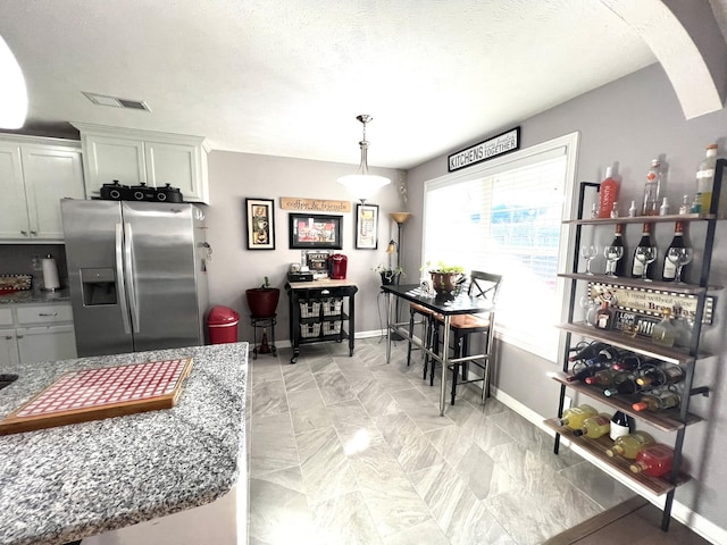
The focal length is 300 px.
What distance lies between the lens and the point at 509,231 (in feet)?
8.82

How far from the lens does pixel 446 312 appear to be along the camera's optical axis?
2.29 m

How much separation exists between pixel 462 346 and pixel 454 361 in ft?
1.29

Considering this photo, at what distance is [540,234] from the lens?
2406 mm

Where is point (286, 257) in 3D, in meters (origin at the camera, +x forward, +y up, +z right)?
(3.86, 0.20, -0.99)

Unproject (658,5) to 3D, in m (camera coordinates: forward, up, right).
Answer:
(1.11, 1.00, 1.10)

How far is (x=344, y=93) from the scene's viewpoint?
2061 mm

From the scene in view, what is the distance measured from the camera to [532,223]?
8.07 feet

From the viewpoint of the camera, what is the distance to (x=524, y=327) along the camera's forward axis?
100 inches

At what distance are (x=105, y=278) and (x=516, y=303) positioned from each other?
3567mm

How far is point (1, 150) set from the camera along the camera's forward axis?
2.64 meters

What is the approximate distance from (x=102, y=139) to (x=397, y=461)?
145 inches

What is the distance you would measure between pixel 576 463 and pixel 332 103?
3.01 m

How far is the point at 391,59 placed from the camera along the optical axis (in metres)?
1.66

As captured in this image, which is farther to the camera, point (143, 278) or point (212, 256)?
point (212, 256)

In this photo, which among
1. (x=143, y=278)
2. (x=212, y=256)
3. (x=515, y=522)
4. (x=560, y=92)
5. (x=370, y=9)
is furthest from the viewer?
(x=212, y=256)

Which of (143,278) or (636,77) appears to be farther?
(143,278)

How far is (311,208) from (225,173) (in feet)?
3.50

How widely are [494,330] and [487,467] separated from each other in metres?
1.17

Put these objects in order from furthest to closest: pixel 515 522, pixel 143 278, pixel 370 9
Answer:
1. pixel 143 278
2. pixel 515 522
3. pixel 370 9

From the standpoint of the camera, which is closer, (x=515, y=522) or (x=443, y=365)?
(x=515, y=522)

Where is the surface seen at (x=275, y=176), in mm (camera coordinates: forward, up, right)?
(3686, 1182, -1084)

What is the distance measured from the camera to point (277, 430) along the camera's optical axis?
2.26 meters
